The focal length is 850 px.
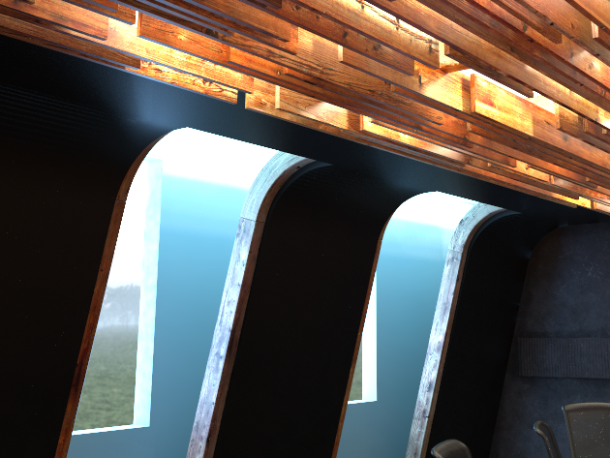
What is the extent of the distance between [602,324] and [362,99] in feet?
22.2

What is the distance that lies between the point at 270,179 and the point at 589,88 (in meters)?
3.20

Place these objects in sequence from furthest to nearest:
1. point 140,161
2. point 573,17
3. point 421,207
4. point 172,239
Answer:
point 421,207, point 172,239, point 140,161, point 573,17

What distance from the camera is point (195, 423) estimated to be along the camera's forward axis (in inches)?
269

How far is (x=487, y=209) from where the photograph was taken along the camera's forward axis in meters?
9.04

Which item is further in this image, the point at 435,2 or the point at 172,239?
the point at 172,239

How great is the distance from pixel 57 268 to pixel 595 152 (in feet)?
11.6

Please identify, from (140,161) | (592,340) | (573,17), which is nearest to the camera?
(573,17)

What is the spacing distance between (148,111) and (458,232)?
513 cm

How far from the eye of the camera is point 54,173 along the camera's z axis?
5.16m

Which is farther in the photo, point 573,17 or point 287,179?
point 287,179

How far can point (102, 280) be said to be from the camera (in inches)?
223

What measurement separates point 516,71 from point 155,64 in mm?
1613

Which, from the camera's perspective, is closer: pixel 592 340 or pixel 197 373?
pixel 197 373

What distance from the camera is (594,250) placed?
9939 millimetres

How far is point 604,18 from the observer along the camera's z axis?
2988 mm

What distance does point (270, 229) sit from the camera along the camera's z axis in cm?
674

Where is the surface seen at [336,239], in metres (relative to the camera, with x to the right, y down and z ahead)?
(0.27, 0.09, 7.42)

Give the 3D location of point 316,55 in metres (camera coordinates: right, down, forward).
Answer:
(0.05, -0.76, 3.69)

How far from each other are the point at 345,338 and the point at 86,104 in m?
3.85

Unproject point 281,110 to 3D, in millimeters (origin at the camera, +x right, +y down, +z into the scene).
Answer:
(-126, -623, 4455)

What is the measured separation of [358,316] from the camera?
789 cm

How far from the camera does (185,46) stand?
336cm
